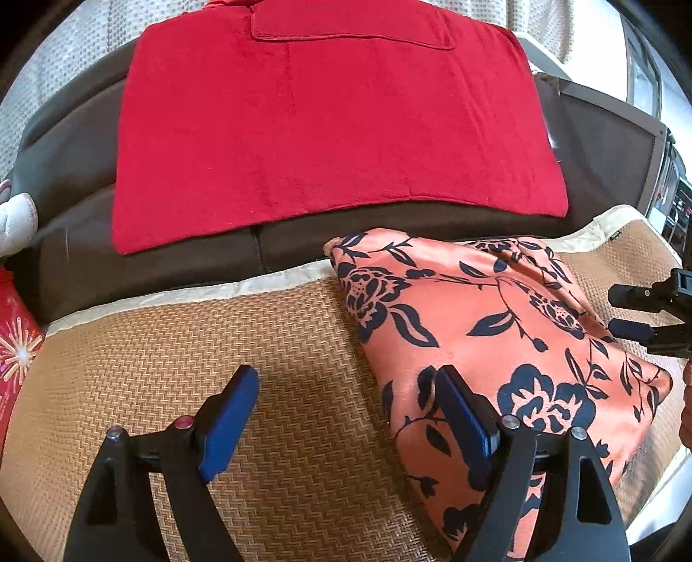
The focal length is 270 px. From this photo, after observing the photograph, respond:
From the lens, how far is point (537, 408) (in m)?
0.099

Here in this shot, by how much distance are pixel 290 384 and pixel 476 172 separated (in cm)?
42.4

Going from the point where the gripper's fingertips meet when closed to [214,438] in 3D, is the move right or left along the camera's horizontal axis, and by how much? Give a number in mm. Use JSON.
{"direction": "left", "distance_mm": 40}

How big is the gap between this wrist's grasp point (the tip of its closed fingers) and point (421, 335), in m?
0.049

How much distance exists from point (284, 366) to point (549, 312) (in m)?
0.220

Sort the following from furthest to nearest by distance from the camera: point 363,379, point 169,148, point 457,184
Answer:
1. point 457,184
2. point 169,148
3. point 363,379

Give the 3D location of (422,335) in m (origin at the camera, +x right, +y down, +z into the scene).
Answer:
(0.044, 0.023, 0.147)

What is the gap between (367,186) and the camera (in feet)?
1.151

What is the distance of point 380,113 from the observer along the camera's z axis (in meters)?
0.330

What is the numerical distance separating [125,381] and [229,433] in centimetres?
21.3

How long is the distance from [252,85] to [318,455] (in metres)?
0.458

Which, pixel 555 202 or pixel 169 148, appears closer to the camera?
pixel 169 148

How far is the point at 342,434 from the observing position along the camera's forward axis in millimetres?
172

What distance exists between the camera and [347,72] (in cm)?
30.6

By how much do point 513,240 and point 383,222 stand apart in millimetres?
193

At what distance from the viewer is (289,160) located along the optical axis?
0.322 metres

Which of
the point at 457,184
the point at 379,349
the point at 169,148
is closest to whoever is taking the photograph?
the point at 379,349

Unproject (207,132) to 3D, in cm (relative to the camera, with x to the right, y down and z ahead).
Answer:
(-19.5, -23.1, 28.6)

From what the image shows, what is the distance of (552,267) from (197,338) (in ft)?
1.170

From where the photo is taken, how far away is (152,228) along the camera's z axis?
29.1 cm

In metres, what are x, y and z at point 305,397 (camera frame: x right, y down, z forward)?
(-0.031, 0.080, 0.197)

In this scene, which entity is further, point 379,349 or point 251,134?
point 251,134

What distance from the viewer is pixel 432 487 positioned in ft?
0.334

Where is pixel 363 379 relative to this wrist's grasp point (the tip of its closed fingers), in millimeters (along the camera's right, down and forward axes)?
(15, 32, 73)

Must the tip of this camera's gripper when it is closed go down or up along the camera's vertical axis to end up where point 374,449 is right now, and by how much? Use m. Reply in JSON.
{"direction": "down", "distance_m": 0.072}

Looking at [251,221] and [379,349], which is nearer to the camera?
[379,349]

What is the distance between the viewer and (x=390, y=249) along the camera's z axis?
221 millimetres
